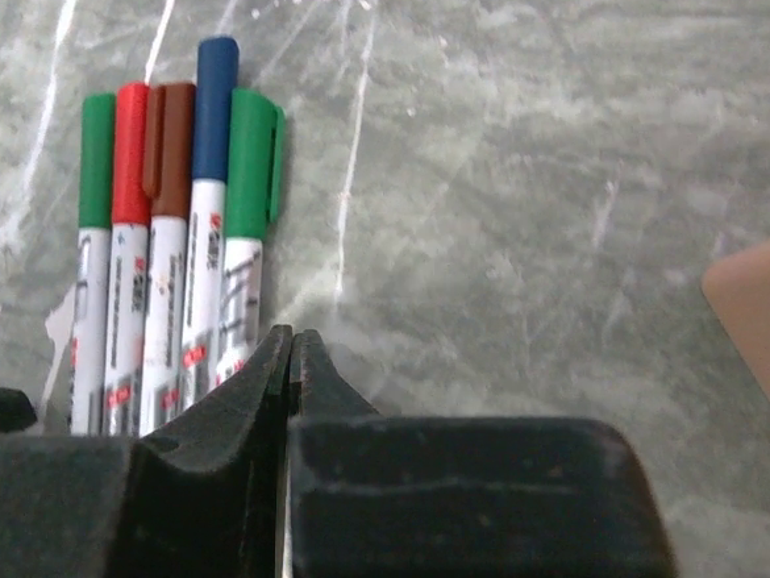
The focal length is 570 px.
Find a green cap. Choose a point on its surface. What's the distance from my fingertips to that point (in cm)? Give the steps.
Where the fingertips would meet: pixel (294, 344), depth ≈ 14.9 cm
Green cap: pixel (254, 113), depth ≈ 15.5 cm
Ahead = object depth − fingertip depth = 15.5 − 14.9 = 0.6 cm
Right of the fingertips ≈ -1.1 cm
Down from the fingertips ≈ -6.2 cm
Straight-line distance = √(ahead² + right² + down²) = √(0.6² + (-1.1)² + (-6.2)²) = 6.3 cm
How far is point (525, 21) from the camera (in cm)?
14.8
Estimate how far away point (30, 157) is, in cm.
19.1
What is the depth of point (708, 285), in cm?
12.7
